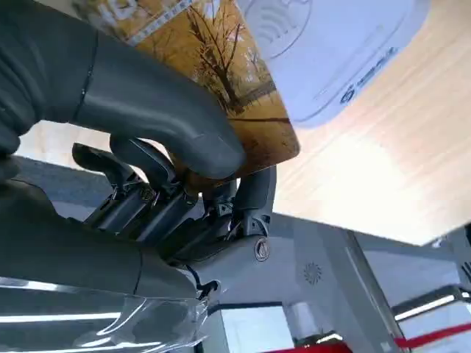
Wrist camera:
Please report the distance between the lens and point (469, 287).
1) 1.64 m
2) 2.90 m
1) 1.64 m

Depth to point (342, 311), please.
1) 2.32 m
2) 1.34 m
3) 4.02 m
2) 1.34 m

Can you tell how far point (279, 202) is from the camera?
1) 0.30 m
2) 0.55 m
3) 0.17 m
1) 0.30 m

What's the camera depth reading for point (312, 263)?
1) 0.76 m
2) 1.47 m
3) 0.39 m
2) 1.47 m

